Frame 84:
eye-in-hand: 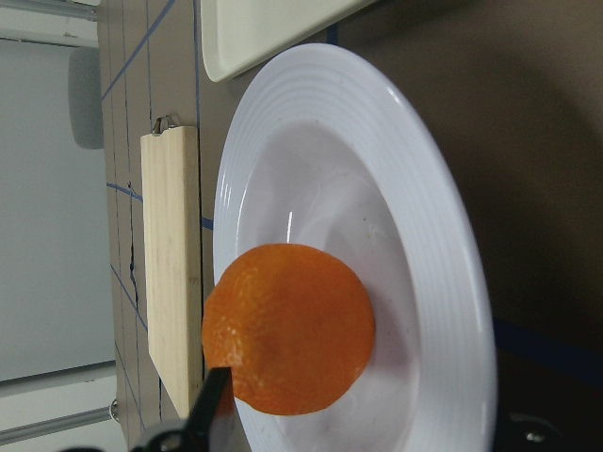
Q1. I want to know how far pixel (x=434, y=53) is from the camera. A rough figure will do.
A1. The depth of pixel (x=434, y=53) is 16 centimeters.

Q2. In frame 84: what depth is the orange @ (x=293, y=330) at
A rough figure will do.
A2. As far as I can tell, the orange @ (x=293, y=330) is 16 centimeters from the camera.

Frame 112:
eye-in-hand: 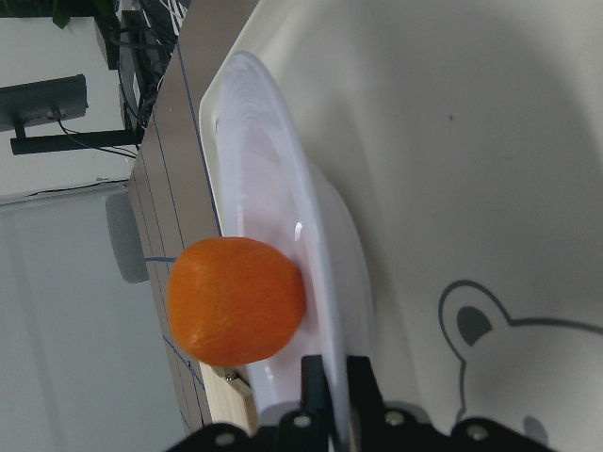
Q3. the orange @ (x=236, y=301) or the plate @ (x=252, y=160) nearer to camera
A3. Of the orange @ (x=236, y=301) and the plate @ (x=252, y=160), the one in front from the camera's view is the orange.

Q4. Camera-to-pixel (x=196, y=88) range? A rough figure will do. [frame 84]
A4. From the lens, pixel (x=196, y=88) is about 43 centimeters away.

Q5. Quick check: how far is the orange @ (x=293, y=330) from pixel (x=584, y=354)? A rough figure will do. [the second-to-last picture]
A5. In the real scene, the orange @ (x=293, y=330) and pixel (x=584, y=354) are separated by 9 centimeters, point to point.

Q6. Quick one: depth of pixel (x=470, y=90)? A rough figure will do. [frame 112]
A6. As far as I can tell, pixel (x=470, y=90) is 14 centimeters from the camera.

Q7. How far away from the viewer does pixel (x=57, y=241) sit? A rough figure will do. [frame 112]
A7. Along the camera's viewing axis, pixel (x=57, y=241) is 210 centimeters out.

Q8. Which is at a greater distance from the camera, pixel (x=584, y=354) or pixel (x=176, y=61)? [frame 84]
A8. Of pixel (x=584, y=354) and pixel (x=176, y=61), the more distant from the viewpoint is pixel (x=176, y=61).

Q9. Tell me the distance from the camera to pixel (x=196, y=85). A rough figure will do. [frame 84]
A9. The distance from the camera to pixel (x=196, y=85) is 43 centimeters.

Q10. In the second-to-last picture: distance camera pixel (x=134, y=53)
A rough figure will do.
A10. Looking through the camera, pixel (x=134, y=53) is about 72 centimeters away.

